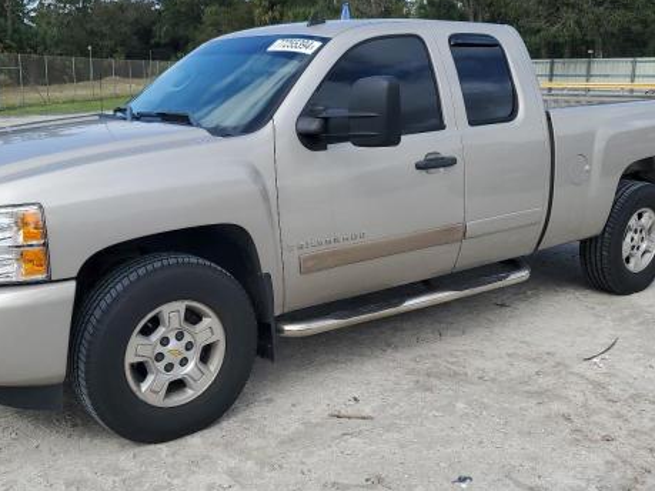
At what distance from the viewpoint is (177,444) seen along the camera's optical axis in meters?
3.48

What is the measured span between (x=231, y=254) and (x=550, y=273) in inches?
131

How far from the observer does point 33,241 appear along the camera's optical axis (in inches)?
118

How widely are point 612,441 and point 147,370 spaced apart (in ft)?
6.79

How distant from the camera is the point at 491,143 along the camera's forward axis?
452 cm

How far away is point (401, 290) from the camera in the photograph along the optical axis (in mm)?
5361

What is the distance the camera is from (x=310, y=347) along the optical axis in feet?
15.4

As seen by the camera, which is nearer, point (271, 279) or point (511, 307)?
point (271, 279)

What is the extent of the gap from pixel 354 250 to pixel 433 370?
0.85 meters

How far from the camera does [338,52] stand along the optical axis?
4017 mm

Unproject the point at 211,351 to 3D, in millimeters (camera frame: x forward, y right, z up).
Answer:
(3570, -526, -483)

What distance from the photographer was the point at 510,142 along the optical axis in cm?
461

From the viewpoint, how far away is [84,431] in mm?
3587

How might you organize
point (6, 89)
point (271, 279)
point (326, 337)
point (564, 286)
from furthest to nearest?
point (6, 89), point (564, 286), point (326, 337), point (271, 279)

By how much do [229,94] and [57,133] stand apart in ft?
2.90

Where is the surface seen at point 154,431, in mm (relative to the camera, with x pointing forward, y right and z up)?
(3406, -751, -810)

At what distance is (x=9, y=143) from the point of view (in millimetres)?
3683

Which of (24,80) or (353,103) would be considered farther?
(24,80)

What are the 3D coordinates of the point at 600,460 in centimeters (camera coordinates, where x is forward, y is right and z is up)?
(340, 115, -91)

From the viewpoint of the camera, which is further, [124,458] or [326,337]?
[326,337]

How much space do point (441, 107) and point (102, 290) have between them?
6.99 feet

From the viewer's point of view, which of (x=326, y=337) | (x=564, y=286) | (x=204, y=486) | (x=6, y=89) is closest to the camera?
(x=204, y=486)

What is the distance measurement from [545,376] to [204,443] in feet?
6.16
